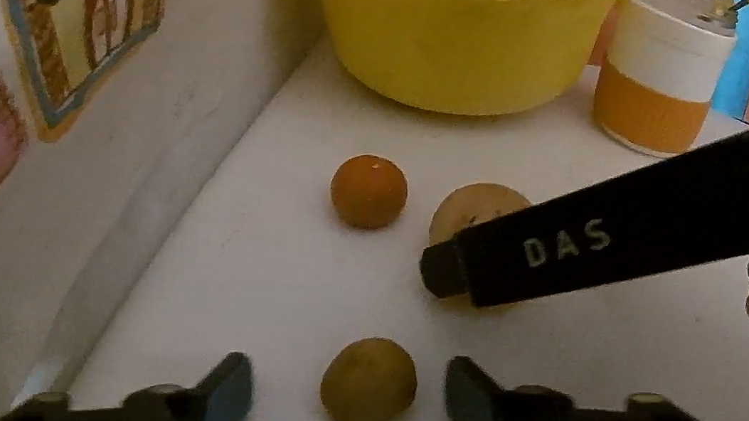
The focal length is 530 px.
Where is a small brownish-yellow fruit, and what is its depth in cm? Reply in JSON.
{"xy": [368, 383], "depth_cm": 14.5}
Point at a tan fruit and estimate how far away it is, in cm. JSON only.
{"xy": [478, 204], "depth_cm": 18.6}
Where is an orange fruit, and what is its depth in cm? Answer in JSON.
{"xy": [368, 193], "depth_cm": 21.5}
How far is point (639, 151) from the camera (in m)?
0.29
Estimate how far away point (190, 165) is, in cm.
22.3
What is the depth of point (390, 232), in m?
0.22
